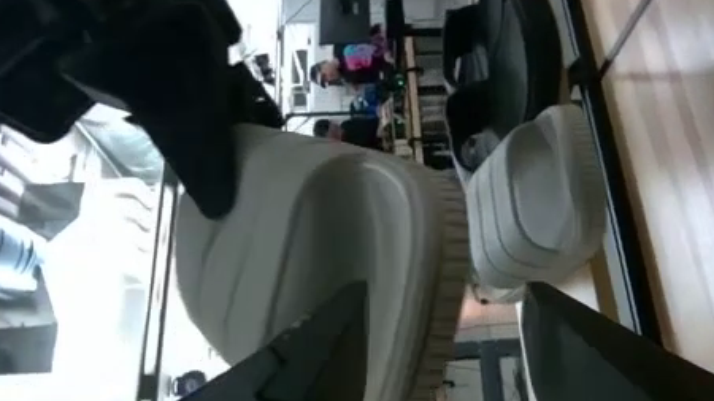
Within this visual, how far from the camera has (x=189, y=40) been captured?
0.155 m

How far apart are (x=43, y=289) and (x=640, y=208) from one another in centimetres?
255.3

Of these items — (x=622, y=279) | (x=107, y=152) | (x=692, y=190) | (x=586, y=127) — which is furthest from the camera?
(x=107, y=152)

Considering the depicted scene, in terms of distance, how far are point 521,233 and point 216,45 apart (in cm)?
22.5

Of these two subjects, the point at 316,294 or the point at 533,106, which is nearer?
the point at 316,294

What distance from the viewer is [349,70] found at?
13.625 feet

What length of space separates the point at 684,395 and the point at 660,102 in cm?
52.5

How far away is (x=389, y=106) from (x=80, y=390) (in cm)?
276.2

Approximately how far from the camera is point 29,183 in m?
2.578

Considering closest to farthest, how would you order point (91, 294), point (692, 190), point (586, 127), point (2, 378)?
1. point (586, 127)
2. point (692, 190)
3. point (2, 378)
4. point (91, 294)

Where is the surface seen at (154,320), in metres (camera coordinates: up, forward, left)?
(-0.631, 2.768, 1.046)

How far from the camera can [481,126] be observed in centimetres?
48.5

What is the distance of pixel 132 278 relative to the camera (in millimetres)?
2849

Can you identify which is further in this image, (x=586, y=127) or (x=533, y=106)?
(x=533, y=106)

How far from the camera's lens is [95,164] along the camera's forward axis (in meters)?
2.946

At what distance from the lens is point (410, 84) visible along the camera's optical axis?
13.200ft

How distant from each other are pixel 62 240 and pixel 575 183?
9.197 ft

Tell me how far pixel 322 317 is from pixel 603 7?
0.666 metres

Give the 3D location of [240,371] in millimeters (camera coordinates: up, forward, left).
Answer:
(-22, 68, 15)

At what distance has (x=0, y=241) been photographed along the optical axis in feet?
6.942

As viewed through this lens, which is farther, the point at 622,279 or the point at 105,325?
the point at 105,325

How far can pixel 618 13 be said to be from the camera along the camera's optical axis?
57.7 cm

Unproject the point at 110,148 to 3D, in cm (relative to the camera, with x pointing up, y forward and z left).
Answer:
(29.2, 304.2, 137.7)
